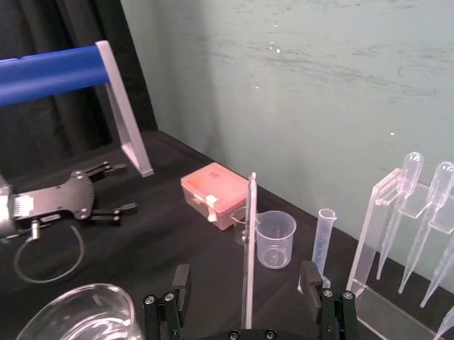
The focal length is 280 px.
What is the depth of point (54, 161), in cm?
108.9
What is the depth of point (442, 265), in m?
0.243
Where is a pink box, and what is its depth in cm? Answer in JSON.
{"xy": [215, 190], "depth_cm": 47.9}
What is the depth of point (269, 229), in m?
0.418
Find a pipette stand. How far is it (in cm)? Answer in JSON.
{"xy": [379, 314], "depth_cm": 32.9}
